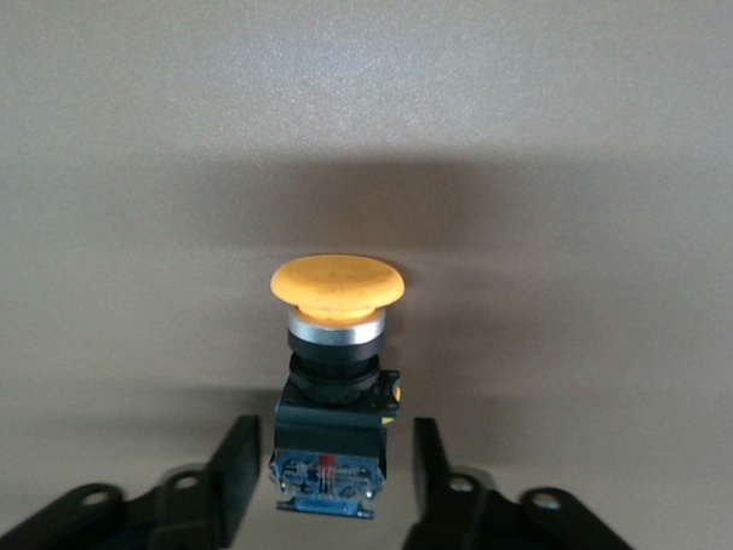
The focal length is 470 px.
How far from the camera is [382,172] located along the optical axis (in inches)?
5.81

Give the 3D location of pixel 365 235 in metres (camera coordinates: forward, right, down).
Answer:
(0.153, 0.000, -0.013)

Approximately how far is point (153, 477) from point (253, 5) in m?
0.173

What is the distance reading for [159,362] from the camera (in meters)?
0.170

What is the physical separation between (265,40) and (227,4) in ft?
0.049

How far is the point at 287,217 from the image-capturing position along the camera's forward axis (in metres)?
0.153

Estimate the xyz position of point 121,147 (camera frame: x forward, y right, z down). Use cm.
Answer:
(15.0, -7.9, -4.1)

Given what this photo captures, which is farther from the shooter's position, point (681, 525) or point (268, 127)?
point (681, 525)

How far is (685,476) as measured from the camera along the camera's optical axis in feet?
0.558

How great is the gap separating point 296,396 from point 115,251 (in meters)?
0.080

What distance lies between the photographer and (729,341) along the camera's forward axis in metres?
0.156

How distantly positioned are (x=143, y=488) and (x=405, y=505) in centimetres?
10.3

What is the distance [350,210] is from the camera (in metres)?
0.151

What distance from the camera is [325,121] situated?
0.474ft

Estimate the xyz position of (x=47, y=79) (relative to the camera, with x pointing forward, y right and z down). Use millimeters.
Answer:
(146, -100, -61)

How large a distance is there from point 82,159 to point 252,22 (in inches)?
2.78

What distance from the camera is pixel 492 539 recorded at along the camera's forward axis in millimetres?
104

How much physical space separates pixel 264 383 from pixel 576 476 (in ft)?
0.394

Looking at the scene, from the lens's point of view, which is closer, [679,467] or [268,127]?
[268,127]

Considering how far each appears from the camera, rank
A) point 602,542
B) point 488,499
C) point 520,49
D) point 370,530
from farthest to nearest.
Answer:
point 370,530, point 520,49, point 488,499, point 602,542

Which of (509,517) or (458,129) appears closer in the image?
(509,517)

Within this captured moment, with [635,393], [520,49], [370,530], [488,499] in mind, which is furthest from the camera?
[370,530]

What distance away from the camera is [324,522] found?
0.185 m
